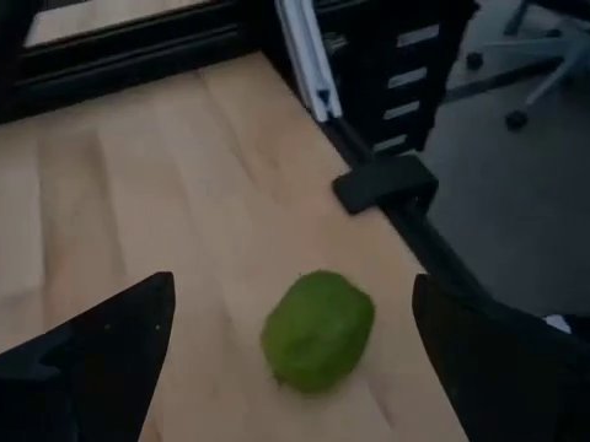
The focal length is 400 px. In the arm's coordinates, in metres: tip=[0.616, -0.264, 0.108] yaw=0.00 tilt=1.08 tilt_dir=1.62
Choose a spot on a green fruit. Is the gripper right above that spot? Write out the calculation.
Green fruit: pixel (317, 330)
Spot straight below the gripper: (304, 380)
Gap right in the picture ≈ 0.006 m
Gap up in the picture ≈ 0.014 m
Picture right, in the arm's axes = (cos(yaw), sin(yaw)) = (cos(0.00), sin(0.00)) = (1.000, 0.000)
Picture up, in the arm's axes = (-sin(yaw), cos(yaw)) = (0.000, 1.000)
Move = gap right · picture right + gap up · picture up = 0.006 · (1.000, 0.000) + 0.014 · (0.000, 1.000) = (0.006, 0.014) m
Target = tip + move = (0.616, -0.264) + (0.006, 0.014) = (0.622, -0.250) m
Distance to move = √(0.006² + 0.014²) = 0.015 m
Lined up (within 0.02 m)? 0.015 < 0.02, so yes
